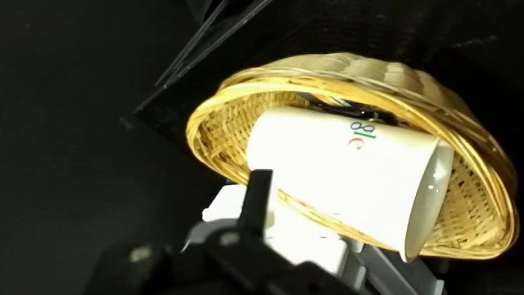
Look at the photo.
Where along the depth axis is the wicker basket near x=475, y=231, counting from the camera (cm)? 33.5 centimeters
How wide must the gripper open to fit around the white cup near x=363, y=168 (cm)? 6.9 centimeters
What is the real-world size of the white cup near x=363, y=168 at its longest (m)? 0.142 meters
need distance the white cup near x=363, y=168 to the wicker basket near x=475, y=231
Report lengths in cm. 9.1 centimeters
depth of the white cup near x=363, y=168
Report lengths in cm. 31.5 centimeters
